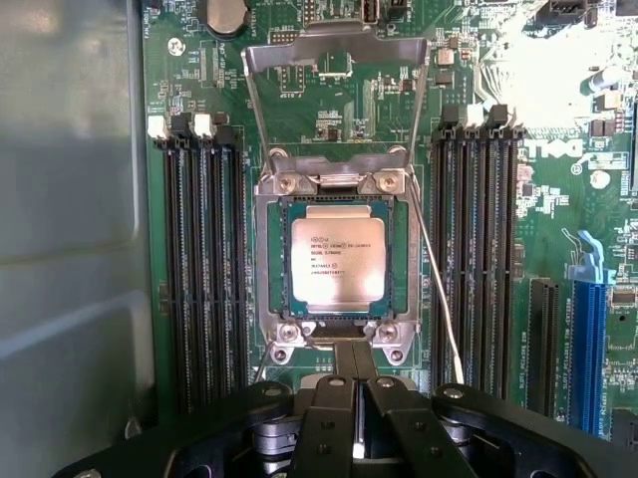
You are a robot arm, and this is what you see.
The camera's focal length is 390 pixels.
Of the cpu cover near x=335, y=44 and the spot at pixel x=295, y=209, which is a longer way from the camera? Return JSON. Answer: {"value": "spot at pixel x=295, y=209"}
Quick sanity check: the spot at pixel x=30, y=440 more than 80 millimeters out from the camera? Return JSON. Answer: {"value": true}
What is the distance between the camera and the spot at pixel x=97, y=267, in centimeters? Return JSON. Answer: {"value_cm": 15.2}
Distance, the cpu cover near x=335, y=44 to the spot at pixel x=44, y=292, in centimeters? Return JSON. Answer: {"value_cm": 12.1}
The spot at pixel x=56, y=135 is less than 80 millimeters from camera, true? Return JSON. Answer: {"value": false}
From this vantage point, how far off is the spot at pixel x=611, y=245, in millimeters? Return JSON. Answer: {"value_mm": 180}
